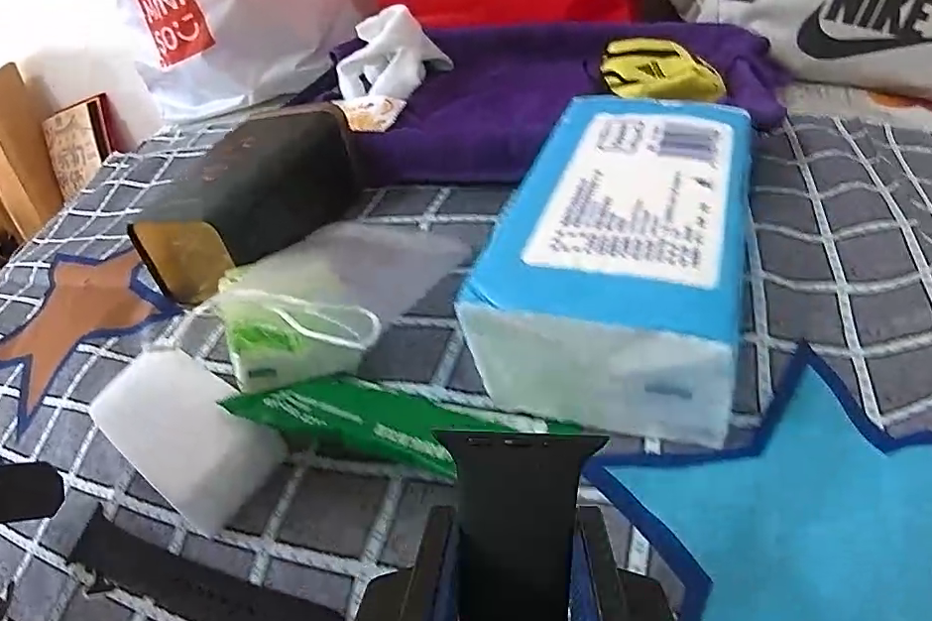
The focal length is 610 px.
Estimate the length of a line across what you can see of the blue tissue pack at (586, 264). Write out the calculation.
Actual span ≈ 8.7 cm
Opposite edges: (480, 255), (742, 278)
Apparent span = √((742 - 480)² + (278 - 255)²) = 263 px
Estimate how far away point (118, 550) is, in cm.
20.5
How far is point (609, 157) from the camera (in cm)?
23.4
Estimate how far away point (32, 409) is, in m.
0.272
